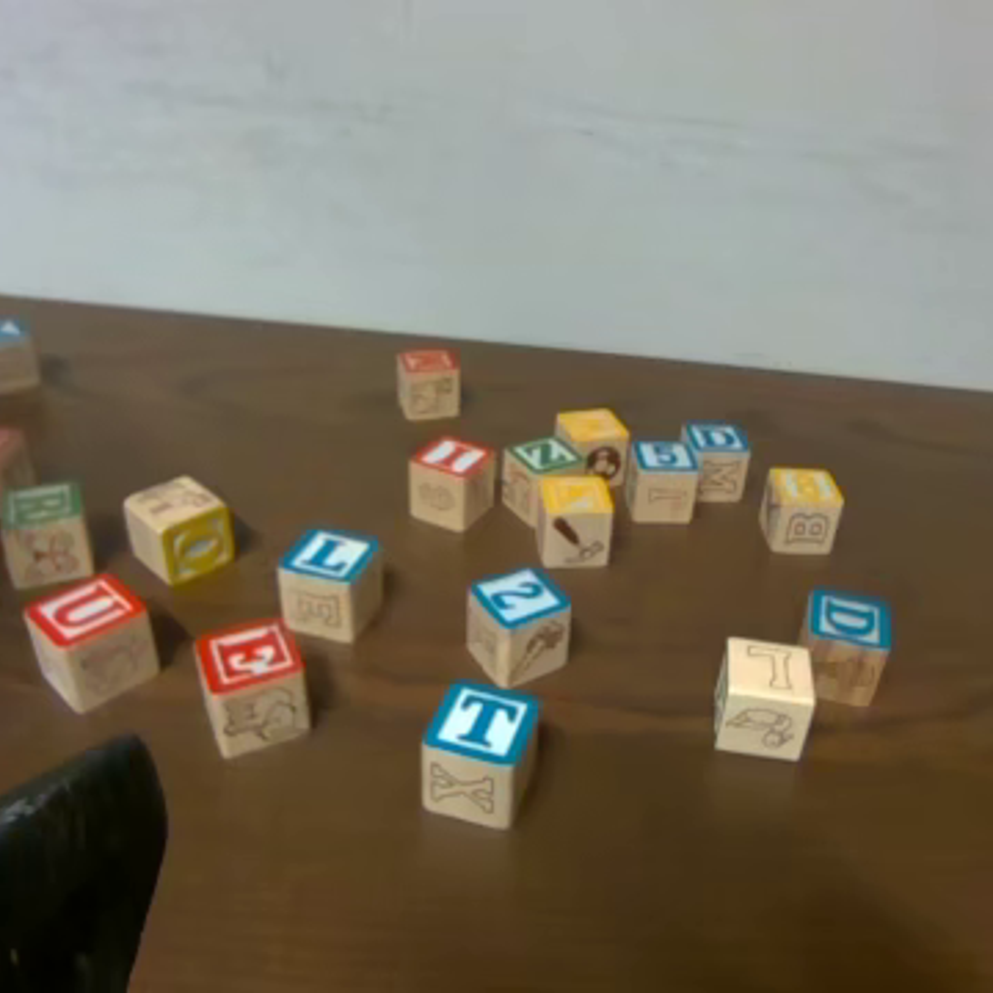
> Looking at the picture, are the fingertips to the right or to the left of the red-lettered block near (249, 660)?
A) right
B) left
A
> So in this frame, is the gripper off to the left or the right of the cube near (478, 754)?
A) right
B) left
A
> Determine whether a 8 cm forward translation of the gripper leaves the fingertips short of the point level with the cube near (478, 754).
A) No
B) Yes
B
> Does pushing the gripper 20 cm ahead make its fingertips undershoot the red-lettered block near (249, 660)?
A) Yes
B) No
B
